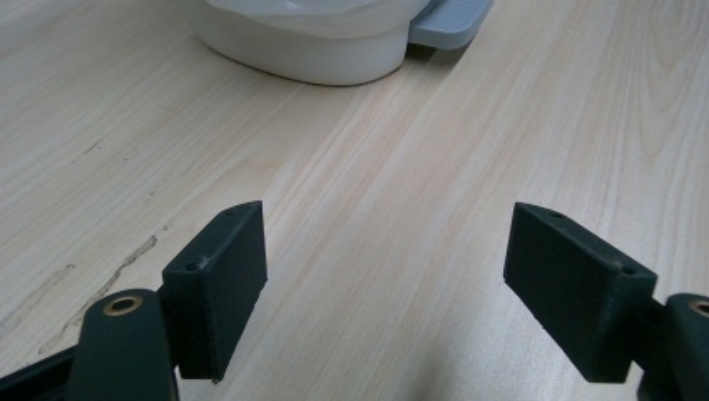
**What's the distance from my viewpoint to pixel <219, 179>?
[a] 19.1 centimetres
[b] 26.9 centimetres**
[a] 19.1 centimetres

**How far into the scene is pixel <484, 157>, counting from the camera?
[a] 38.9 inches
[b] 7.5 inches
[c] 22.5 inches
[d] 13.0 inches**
[b] 7.5 inches

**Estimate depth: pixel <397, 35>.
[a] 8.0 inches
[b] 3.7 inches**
[a] 8.0 inches

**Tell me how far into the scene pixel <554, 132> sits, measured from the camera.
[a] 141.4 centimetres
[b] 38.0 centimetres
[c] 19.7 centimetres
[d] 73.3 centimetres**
[c] 19.7 centimetres

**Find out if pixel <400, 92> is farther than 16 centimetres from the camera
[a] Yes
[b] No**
[a] Yes

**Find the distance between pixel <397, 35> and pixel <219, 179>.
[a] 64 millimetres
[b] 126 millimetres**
[b] 126 millimetres

